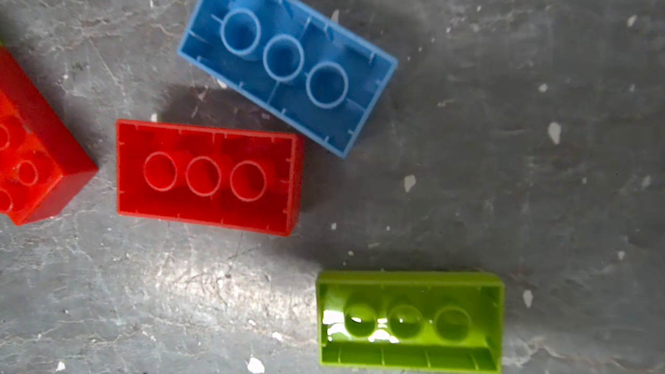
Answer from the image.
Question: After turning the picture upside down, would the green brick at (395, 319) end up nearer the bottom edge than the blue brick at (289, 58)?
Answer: No.

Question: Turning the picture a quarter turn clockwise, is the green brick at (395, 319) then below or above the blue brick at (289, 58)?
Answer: Below.

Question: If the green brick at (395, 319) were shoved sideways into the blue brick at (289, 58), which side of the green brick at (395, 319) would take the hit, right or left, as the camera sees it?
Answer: Left.

